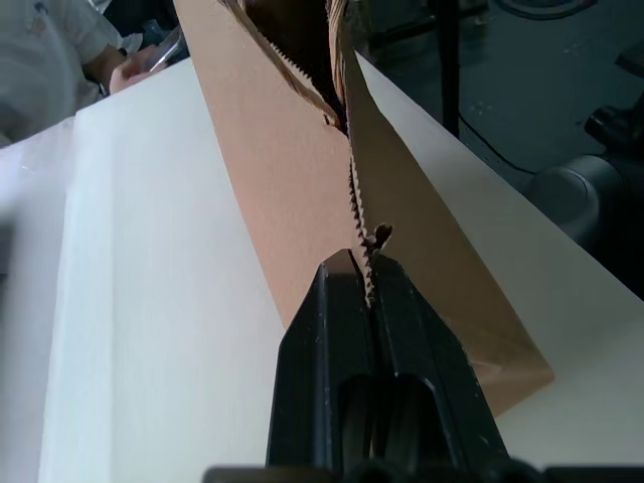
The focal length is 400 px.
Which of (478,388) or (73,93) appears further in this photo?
(73,93)

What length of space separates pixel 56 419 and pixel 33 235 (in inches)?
8.59

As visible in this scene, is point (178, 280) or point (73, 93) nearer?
point (178, 280)

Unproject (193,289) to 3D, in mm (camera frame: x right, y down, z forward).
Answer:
(-97, 36, 296)

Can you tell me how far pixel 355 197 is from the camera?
0.083 m

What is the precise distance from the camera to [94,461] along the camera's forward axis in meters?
0.235

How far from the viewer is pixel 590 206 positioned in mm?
415

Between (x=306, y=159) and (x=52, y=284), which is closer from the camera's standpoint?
(x=306, y=159)

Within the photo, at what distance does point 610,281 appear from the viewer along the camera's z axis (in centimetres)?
21.4

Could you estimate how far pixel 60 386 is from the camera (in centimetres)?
27.5

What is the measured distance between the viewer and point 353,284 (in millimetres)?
74

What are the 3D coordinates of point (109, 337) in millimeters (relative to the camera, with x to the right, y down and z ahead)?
(-158, 71, 290)

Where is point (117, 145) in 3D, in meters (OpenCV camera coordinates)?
(-0.246, -0.115, 0.470)

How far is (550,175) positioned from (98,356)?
0.477 m

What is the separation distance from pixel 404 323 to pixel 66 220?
16.99 inches

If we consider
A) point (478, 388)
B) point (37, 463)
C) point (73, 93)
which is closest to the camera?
point (478, 388)

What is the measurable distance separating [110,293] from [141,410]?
111 millimetres

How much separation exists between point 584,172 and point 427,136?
23.2cm

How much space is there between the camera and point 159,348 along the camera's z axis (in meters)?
0.272

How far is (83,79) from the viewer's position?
818 mm

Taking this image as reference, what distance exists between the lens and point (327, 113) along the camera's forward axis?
0.312 feet

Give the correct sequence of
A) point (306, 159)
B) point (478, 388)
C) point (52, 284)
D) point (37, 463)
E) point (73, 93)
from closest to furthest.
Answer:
point (478, 388), point (306, 159), point (37, 463), point (52, 284), point (73, 93)

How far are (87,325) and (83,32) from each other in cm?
78.7
